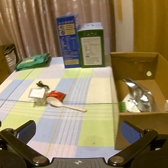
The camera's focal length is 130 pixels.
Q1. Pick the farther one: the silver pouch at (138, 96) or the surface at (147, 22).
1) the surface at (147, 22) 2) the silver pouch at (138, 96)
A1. 1) the surface at (147, 22)

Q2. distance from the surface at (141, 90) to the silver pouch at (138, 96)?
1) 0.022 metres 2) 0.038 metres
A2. 1) 0.022 metres

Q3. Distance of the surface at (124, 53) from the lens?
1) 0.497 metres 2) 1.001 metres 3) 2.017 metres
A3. 1) 0.497 metres

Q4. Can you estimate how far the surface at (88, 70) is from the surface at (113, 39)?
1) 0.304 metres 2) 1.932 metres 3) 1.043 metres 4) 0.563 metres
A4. 3) 1.043 metres

